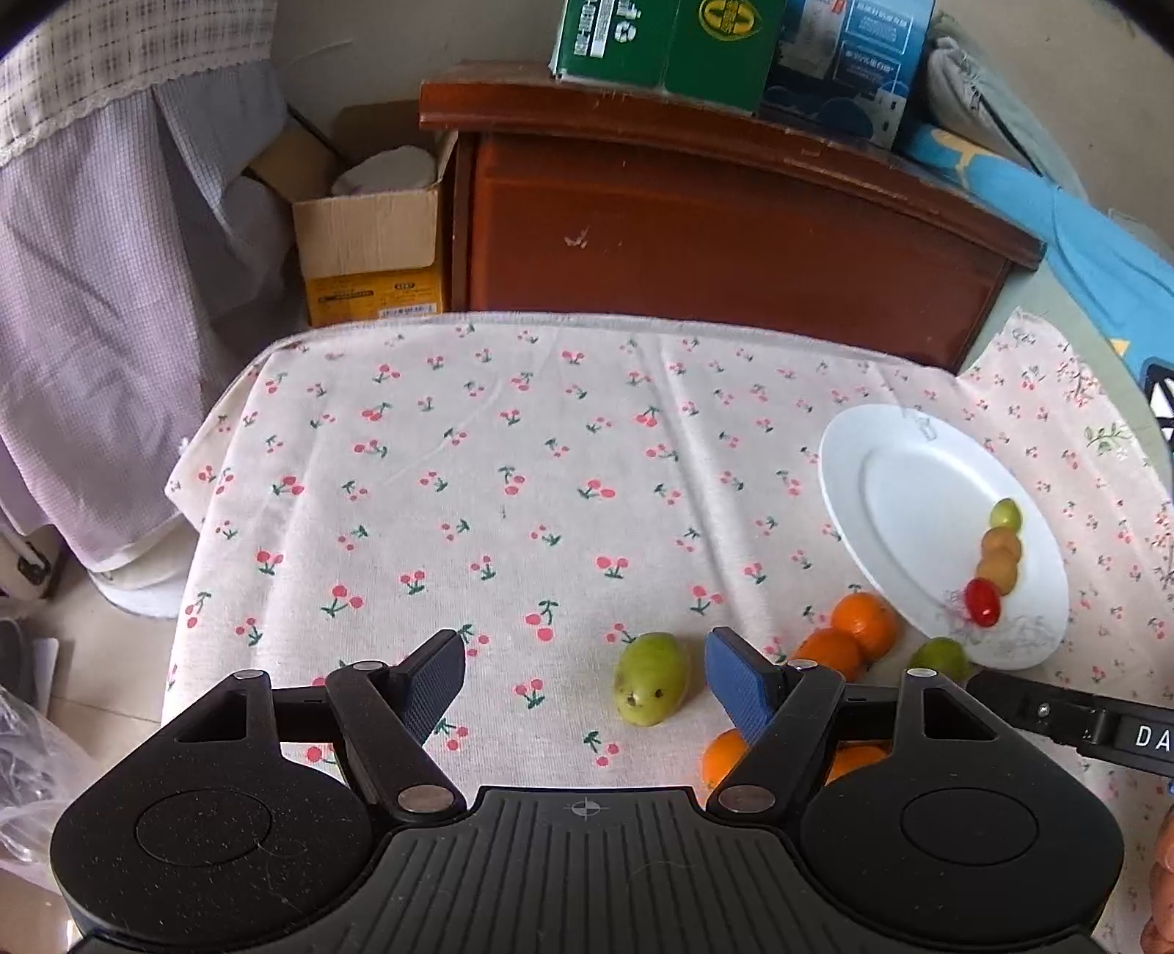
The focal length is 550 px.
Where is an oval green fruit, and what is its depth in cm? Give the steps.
Pixel: (652, 678)
Edges: (613, 680), (692, 680)
Span in the image = 692 − 613 = 79 px
Actual span ≈ 2.9 cm
Distance = focal length × actual span ÷ span in the image = 550 × 2.9 ÷ 79 = 20.2 cm
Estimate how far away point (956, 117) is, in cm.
35.6
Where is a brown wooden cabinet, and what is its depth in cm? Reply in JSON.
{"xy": [698, 219], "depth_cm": 30.1}
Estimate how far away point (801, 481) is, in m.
0.294
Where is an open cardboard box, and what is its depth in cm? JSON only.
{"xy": [366, 235], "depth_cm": 38.2}
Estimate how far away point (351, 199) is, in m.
0.359
